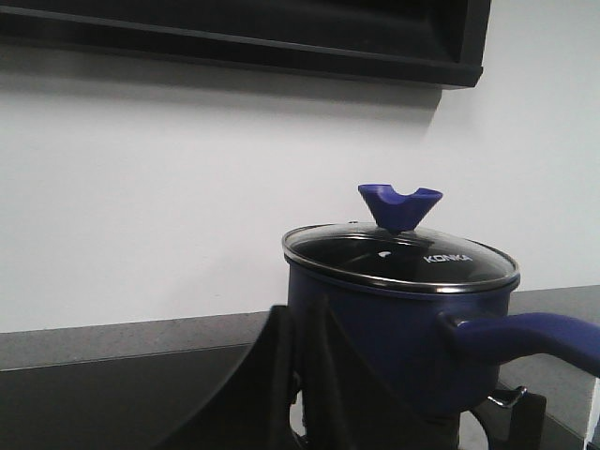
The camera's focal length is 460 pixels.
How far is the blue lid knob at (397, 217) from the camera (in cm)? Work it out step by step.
True size ≈ 2.8 cm
Endpoints: (396, 232), (400, 194)
Apparent size = √((400 - 396)² + (232 - 194)²) = 38 px
Distance = focal length × true size / apparent size = 460 × 2.8 / 38 = 33.9 cm
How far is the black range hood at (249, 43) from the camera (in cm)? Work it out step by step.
True size ≈ 48.4 cm
Endpoints: (41, 43), (484, 43)
Apparent size = 484 - 41 = 443 px
Distance = focal length × true size / apparent size = 460 × 48.4 / 443 = 50.3 cm
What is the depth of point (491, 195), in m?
0.701
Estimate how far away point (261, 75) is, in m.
0.553
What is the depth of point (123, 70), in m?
0.500
